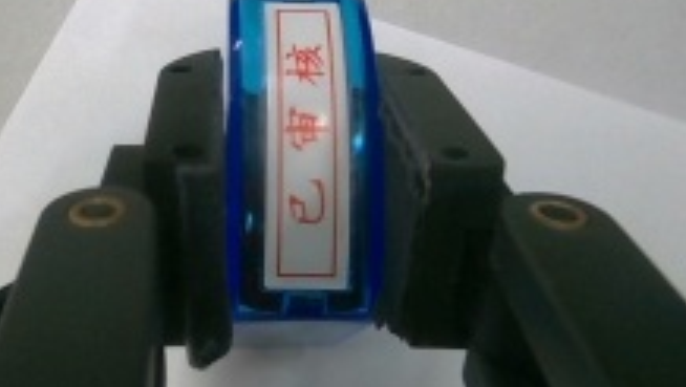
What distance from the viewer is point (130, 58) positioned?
140 millimetres

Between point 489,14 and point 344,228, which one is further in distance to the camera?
point 489,14

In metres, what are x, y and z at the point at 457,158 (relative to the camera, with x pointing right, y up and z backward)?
(0.013, 0.004, -0.084)

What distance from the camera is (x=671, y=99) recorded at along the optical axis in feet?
0.518

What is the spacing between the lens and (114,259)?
0.066 metres

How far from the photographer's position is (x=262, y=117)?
9.0 cm

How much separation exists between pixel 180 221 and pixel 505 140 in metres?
0.087

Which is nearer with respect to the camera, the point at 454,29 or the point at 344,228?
the point at 344,228

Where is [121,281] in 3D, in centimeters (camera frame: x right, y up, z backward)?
(-2.1, -0.8, -6.3)

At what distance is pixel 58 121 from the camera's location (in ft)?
0.439

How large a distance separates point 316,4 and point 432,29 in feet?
0.200

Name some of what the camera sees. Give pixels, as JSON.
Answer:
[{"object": "blue see-through stamp", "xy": [303, 158]}]

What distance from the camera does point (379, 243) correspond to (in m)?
0.095

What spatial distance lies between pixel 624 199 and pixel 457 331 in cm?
7.2

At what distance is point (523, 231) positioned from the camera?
0.075m

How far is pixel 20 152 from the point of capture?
13.1 cm

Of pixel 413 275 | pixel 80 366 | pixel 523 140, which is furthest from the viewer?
pixel 523 140

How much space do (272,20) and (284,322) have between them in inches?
1.67
